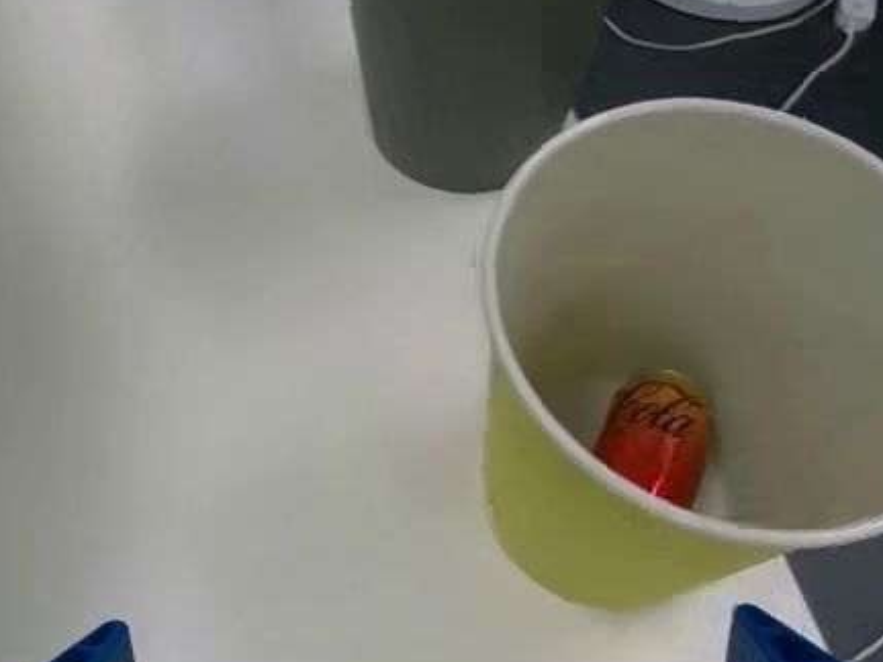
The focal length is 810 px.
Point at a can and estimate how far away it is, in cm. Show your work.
Position in the image: (653, 434)
Edges: (610, 410), (707, 454)
Size in pixels = sqrt((707 - 610)^2 + (454 - 410)^2) = 107 px
Physical size ≈ 6.1 cm
Depth = focal length * physical size / size in pixels = 810 * 6.1 / 107 = 46.2 cm
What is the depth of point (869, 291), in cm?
37.8
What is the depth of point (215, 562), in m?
0.488
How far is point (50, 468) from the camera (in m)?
0.505
